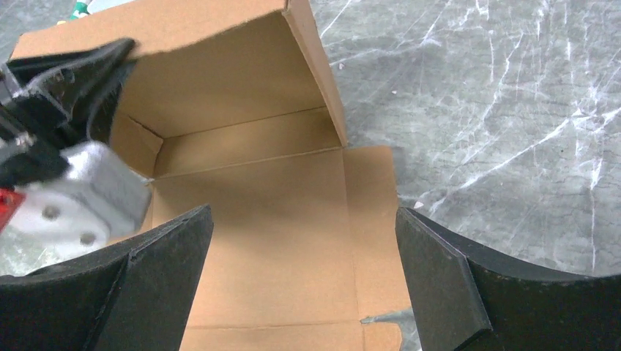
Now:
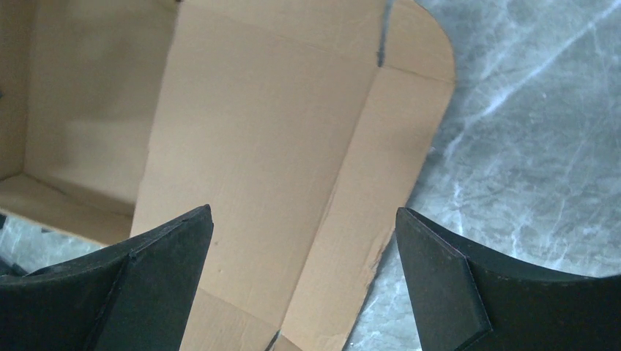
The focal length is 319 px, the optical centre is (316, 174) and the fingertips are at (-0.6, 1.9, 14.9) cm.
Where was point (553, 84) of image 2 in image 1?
[507, 177]
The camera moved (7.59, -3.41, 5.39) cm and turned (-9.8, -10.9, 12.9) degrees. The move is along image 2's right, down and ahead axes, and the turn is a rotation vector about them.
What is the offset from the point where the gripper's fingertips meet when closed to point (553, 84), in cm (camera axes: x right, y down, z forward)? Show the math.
Match in image 1: (507, 177)
Lens distortion: small
Corrected for the turn = (507, 177) rotated by (9.8, 10.9, -12.9) degrees = (596, 60)
Disparity in x = 596 - 553 = 43 px
Pixels from centre = 596 - 316 = 280 px
Depth = (focal length × move right - pixels from centre × move ahead) / disparity = (319 × 7.59 - 280 × 5.39) / 43 = (2421.21 - 1509.2) / 43 = 912.01 / 43 = 21.2 cm
Right of the camera ≈ 16.0 cm
Down from the camera ≈ -6.1 cm
From the fingertips = (right, down, depth) - fingertips = (16.0, -6.1, 21.2) - (-0.6, 1.9, 14.9) = (16.6, -8.0, 6.3) cm
Would the fingertips close on that exact spot? no
